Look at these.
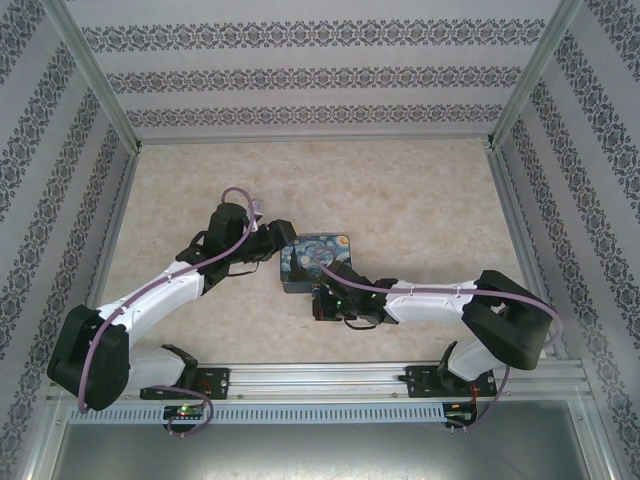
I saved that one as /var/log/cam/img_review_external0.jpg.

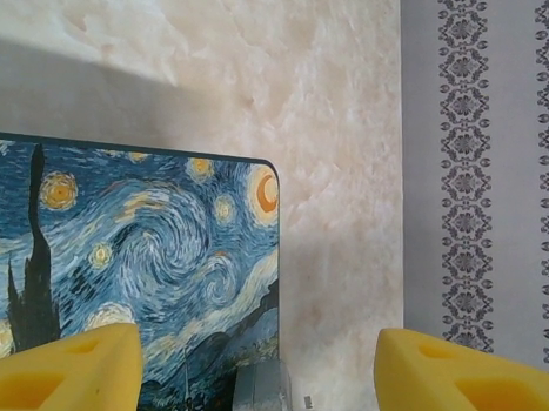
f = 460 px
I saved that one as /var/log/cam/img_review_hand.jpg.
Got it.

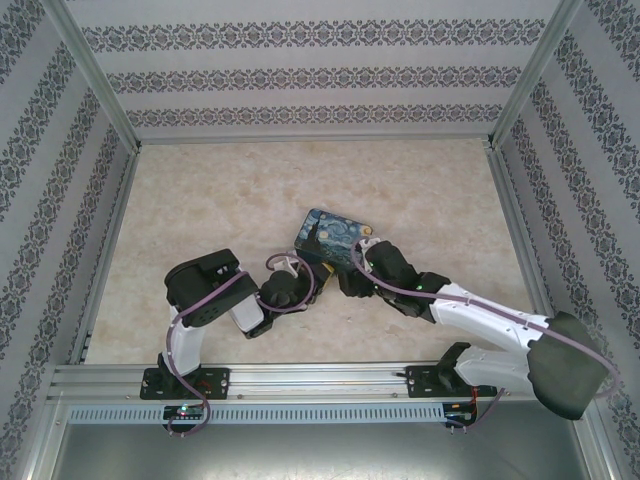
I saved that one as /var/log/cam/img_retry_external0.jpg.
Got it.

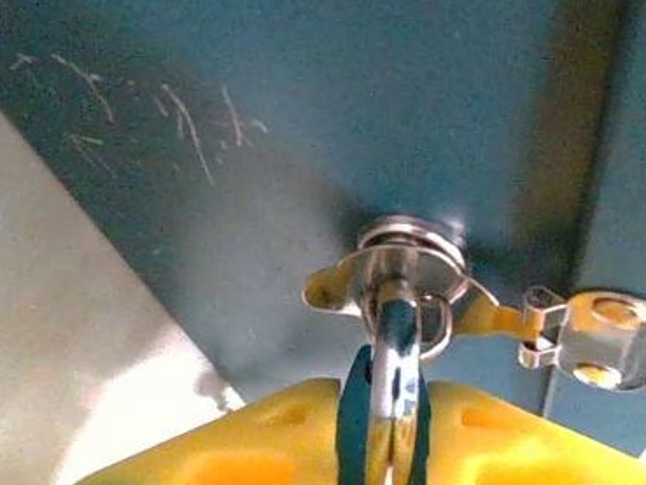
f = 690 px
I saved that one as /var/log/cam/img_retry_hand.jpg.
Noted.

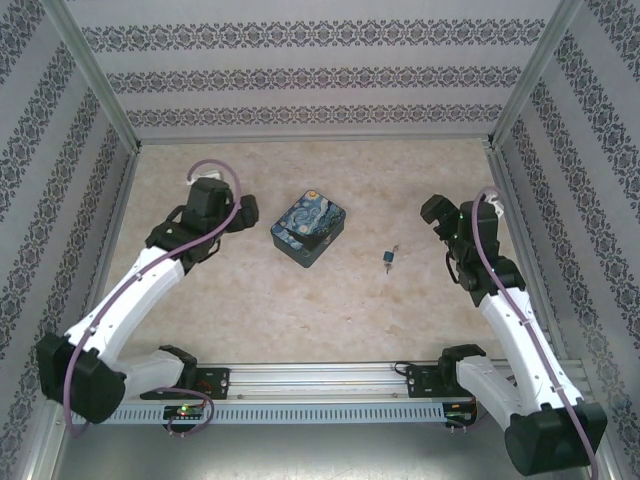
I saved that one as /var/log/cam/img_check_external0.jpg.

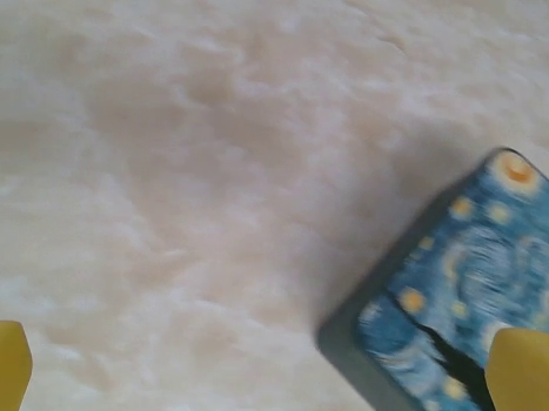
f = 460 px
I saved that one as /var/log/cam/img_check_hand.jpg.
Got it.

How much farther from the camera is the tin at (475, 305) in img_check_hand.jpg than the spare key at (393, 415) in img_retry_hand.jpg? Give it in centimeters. 18.8 cm
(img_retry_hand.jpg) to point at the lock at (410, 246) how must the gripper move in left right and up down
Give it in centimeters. Right: 0.3 cm and up: 3.3 cm
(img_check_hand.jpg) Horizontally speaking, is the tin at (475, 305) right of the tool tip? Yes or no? Yes
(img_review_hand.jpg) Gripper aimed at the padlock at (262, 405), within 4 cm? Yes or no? No
